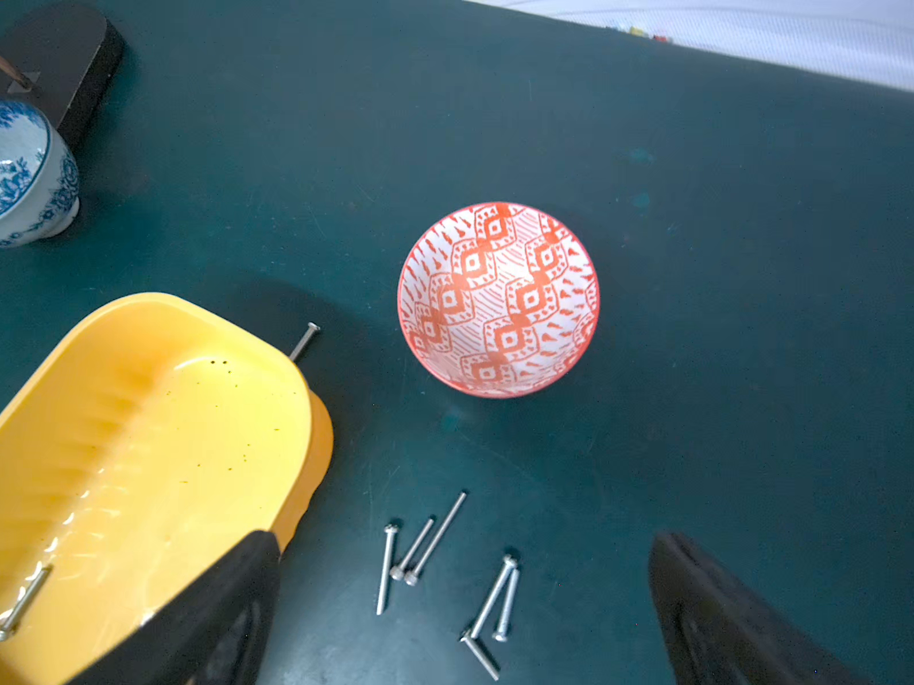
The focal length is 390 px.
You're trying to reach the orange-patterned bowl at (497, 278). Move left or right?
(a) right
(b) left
a
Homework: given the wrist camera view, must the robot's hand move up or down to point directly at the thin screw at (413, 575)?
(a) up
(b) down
b
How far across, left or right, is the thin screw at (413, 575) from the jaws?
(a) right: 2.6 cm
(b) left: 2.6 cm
b
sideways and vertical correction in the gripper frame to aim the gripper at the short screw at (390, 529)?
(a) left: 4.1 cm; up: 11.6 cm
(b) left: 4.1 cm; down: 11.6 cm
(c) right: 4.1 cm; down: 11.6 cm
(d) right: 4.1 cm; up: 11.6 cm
b
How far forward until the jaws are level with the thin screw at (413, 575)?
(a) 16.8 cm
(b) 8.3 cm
b
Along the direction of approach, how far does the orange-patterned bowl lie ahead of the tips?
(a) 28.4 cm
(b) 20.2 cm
b
